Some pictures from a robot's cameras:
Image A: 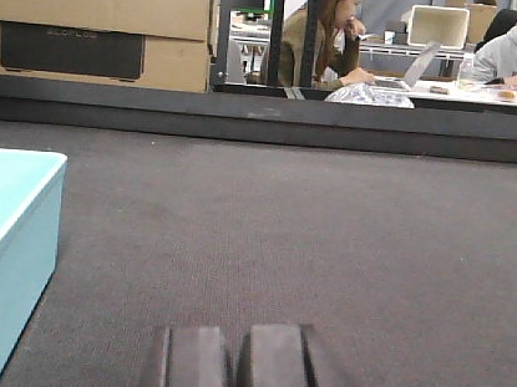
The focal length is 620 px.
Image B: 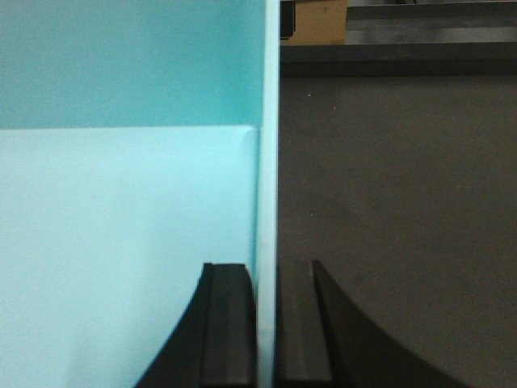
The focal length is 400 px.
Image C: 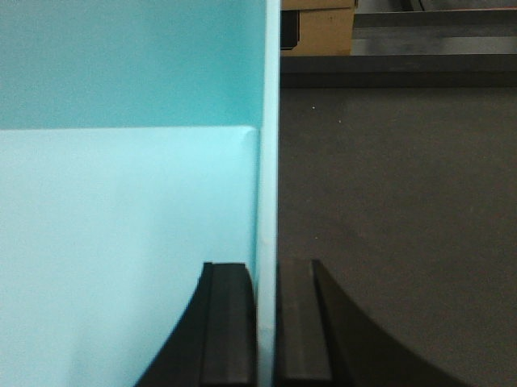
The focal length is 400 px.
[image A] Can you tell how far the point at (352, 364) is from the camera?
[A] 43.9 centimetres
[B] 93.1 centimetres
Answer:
A
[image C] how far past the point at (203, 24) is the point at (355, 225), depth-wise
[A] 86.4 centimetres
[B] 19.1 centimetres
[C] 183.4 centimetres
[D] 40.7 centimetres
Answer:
D
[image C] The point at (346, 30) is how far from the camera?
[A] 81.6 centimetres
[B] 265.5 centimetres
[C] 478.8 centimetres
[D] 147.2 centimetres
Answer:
A
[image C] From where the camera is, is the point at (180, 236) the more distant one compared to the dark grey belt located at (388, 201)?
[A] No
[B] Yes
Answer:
A
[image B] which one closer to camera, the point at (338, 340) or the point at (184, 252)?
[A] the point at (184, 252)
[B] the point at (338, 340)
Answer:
B
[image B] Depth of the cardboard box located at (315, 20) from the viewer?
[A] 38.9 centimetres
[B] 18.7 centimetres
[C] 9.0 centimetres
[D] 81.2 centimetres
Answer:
D
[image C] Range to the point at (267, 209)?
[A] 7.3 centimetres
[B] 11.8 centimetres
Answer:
B
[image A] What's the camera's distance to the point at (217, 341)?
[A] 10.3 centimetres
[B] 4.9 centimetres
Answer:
A
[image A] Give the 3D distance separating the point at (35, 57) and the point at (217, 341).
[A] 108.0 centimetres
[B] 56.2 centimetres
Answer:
A
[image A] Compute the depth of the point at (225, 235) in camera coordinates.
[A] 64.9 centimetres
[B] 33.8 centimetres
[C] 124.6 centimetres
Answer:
A
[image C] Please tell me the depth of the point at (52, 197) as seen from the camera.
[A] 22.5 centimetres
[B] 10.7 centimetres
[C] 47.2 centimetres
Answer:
A
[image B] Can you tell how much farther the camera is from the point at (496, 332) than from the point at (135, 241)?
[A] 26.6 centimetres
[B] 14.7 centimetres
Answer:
A
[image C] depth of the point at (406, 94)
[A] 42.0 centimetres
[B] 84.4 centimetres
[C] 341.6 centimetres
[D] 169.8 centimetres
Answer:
B
